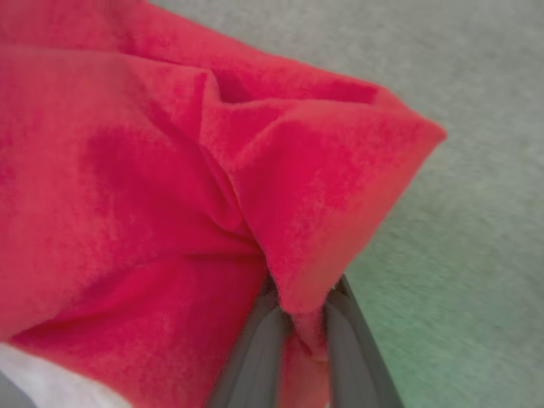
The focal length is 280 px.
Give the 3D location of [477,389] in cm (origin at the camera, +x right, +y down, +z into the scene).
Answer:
(8.5, 7.7, 10.6)

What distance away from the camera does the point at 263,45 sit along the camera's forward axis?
12.0cm

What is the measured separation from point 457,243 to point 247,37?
0.12 meters

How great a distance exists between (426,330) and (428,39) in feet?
0.40

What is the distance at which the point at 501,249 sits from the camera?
0.341 feet

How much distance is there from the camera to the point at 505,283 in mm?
104

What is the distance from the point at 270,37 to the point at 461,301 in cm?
13.7

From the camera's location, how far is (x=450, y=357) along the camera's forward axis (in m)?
0.11

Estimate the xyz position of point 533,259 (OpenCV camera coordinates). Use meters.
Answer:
(0.107, 0.023, 0.102)

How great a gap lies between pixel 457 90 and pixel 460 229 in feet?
0.19

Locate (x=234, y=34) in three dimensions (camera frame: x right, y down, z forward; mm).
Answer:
(-16, -73, 122)

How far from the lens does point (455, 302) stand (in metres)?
0.11

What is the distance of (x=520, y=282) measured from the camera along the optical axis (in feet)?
0.34

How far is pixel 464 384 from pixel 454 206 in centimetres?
7.4

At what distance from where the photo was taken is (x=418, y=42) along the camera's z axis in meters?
0.11

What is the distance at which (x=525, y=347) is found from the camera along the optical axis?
0.10 metres

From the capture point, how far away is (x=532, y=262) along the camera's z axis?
0.336 ft
